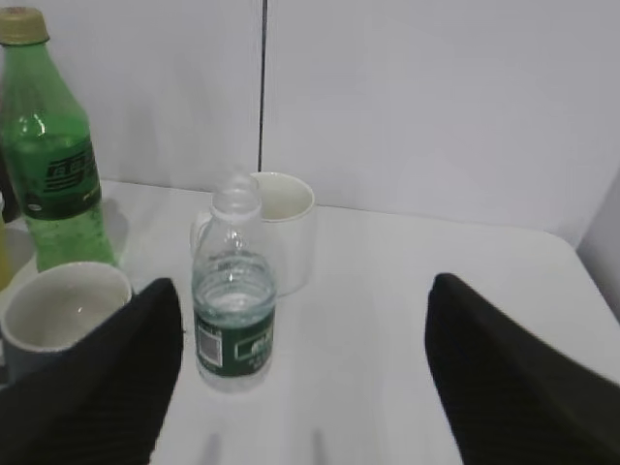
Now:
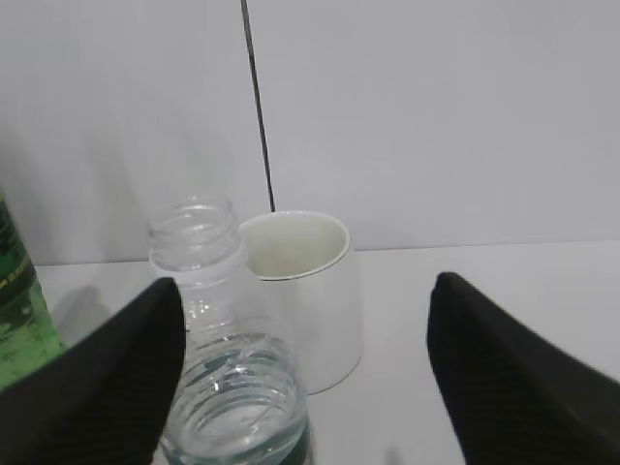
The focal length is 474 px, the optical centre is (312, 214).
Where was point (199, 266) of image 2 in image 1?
[236, 213]
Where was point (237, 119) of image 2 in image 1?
[246, 93]
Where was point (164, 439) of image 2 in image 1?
[196, 295]
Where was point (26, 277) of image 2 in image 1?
[99, 192]
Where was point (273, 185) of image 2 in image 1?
[265, 146]
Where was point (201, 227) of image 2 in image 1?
[239, 191]
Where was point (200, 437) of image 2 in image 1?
[213, 301]
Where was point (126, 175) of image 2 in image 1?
[150, 118]
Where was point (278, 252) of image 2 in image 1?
[263, 200]
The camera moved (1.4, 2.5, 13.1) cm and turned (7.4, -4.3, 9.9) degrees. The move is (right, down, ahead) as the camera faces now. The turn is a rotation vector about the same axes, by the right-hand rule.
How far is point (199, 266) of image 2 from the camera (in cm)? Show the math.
Same point in image 1: (236, 213)
Lens distortion: small
With the camera's turn undone = (236, 213) rotated by (-7.4, 4.3, -9.9) degrees = (278, 284)
Parallax in x = 278 - 199 = 79 px
Pixels from centre = 278 - 312 = -34 px
Depth = (focal length * move right - pixels from centre * move ahead) / parallax = (474 * 1.4 - (-34) * 13.1) / 79 = (663.6 - (-445.4)) / 79 = 1109 / 79 = 14.0 cm
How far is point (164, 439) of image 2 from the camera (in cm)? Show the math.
Same point in image 1: (196, 295)
Lens distortion: small
With the camera's turn undone = (196, 295) rotated by (-7.4, 4.3, -9.9) degrees = (251, 374)
Parallax in x = 251 - 164 = 87 px
Pixels from centre = 251 - 312 = -61 px
Depth = (focal length * move right - pixels from centre * move ahead) / parallax = (474 * 1.4 - (-61) * 13.1) / 87 = (663.6 - (-799.1)) / 87 = 1462.7 / 87 = 16.8 cm
